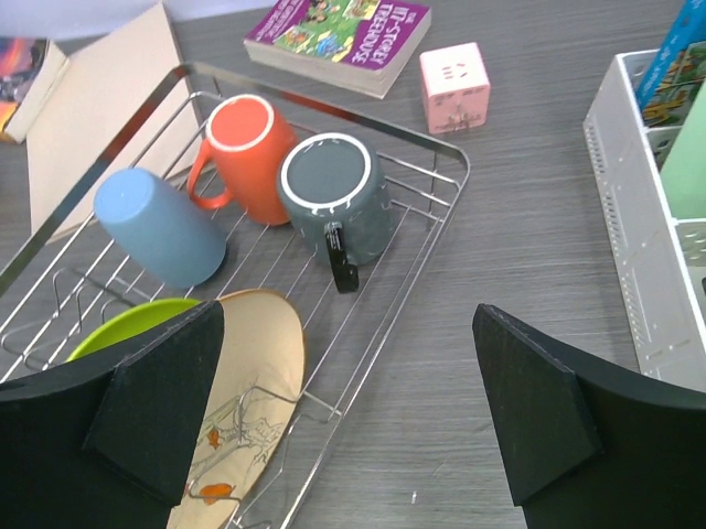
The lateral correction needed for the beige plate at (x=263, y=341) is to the left.
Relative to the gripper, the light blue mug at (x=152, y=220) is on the left.
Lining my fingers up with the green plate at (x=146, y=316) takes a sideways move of 5.5 inches left.
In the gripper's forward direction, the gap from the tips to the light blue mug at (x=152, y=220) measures 6.1 inches.
